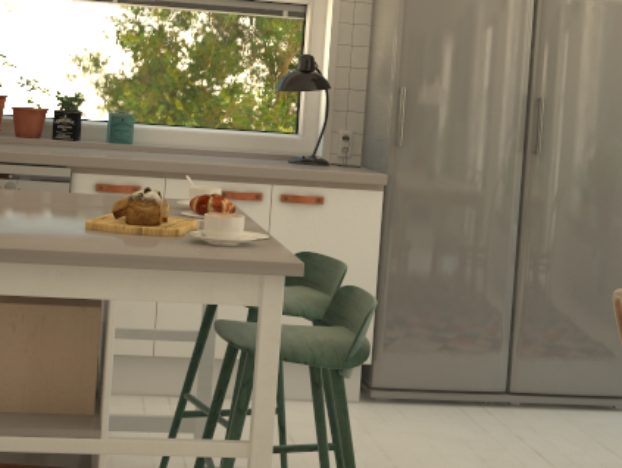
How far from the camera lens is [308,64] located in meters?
5.45

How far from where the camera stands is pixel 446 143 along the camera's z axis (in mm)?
5268

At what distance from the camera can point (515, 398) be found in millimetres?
5458

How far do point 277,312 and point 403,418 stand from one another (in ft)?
7.90

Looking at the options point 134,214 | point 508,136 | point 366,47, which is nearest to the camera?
point 134,214

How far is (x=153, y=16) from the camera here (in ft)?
18.7

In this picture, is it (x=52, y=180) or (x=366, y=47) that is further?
(x=366, y=47)

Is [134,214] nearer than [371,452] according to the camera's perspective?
Yes

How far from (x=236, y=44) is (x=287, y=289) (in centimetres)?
219

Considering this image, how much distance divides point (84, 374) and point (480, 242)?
271cm

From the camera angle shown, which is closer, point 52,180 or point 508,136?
point 52,180

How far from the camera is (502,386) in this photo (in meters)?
5.43

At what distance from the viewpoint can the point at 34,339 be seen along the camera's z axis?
2899 millimetres

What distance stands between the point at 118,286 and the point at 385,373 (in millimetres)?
2688

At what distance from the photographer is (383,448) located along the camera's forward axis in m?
4.70

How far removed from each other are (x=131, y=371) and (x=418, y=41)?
1.73m

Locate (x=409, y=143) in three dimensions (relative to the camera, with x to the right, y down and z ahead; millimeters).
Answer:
(397, -365, 5249)

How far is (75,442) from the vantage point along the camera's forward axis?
2.81m

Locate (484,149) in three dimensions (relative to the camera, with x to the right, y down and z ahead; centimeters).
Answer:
(71, -34, 530)

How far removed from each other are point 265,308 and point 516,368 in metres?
2.79

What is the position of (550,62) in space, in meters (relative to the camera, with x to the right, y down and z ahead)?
(0.98, -0.70, 5.31)

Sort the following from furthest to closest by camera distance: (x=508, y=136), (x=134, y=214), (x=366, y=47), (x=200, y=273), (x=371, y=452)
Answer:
(x=366, y=47), (x=508, y=136), (x=371, y=452), (x=134, y=214), (x=200, y=273)

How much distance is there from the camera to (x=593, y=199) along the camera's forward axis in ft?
17.7
